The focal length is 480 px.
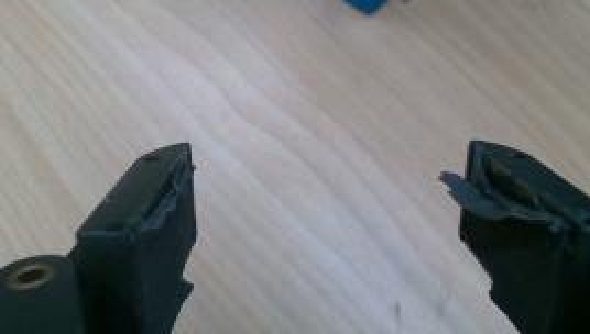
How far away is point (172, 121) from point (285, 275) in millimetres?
72

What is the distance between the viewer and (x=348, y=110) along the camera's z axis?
8.22 inches

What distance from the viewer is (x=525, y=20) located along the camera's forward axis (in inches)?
10.54

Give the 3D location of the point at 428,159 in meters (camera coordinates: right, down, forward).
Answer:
(0.058, -0.004, 0.209)

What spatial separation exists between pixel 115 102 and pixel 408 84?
0.131 metres

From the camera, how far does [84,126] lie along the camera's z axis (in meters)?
0.174

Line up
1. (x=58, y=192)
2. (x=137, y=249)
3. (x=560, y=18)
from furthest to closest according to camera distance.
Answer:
1. (x=560, y=18)
2. (x=58, y=192)
3. (x=137, y=249)

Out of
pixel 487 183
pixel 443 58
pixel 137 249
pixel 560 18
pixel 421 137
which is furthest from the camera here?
pixel 560 18

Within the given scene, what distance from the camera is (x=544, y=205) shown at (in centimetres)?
7.6

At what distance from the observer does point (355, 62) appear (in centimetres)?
22.1

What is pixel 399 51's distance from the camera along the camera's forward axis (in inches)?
9.15

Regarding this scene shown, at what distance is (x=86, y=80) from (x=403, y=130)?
133 millimetres

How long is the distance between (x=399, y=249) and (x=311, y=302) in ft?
0.138

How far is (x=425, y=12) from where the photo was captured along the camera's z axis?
0.249 m

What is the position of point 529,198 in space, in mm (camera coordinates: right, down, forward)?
(39, 5, 80)

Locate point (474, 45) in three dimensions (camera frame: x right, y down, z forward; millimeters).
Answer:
(94, -64, 248)

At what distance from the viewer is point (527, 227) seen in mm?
78

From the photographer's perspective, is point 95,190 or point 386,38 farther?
point 386,38

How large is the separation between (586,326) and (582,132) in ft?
0.658

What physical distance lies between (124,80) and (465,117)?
153 millimetres

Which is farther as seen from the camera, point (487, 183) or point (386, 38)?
point (386, 38)

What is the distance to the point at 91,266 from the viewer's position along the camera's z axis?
0.068 metres

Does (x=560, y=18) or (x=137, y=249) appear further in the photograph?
(x=560, y=18)
